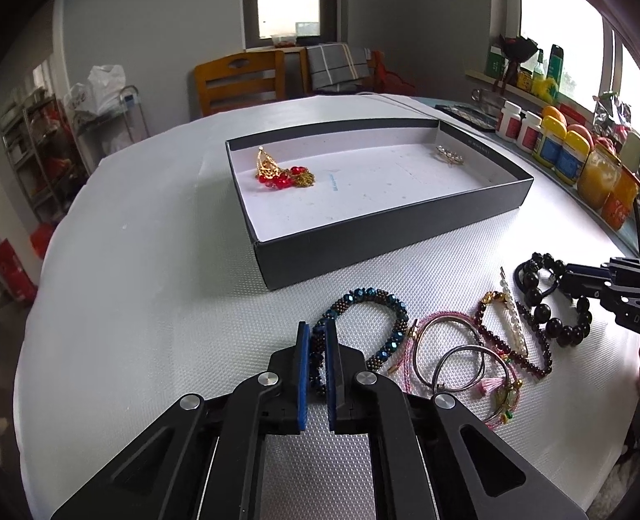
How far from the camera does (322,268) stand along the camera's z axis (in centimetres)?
15.5

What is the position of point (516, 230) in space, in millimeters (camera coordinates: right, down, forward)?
(197, -32, 197)

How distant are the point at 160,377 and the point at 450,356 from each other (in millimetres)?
164

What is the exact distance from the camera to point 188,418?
51mm

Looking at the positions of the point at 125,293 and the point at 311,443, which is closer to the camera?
the point at 311,443

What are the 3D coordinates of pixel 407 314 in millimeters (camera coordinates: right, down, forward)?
(51, 32, 140)

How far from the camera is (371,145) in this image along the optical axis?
11.42 inches

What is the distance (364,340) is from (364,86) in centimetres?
126.9

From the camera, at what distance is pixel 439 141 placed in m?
0.31

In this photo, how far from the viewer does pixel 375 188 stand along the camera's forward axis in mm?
226

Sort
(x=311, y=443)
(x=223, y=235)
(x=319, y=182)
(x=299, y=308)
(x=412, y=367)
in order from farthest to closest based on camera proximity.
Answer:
(x=319, y=182) → (x=223, y=235) → (x=299, y=308) → (x=412, y=367) → (x=311, y=443)

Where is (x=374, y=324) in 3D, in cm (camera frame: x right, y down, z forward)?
(3.1, 3.6, 13.7)

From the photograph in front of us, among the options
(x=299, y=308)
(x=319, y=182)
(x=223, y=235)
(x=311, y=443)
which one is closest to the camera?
(x=311, y=443)

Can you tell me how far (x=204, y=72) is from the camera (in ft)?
2.70

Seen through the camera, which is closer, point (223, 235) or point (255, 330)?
point (255, 330)

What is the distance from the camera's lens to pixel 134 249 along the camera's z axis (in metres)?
0.18

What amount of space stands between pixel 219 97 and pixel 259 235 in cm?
111.8

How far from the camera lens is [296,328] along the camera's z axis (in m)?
0.14

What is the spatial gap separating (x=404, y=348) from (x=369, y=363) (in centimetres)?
2.2

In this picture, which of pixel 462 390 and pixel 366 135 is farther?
pixel 366 135

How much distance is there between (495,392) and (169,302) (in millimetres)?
207

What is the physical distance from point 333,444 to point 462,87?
4.244 feet

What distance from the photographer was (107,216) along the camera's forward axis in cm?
22.2
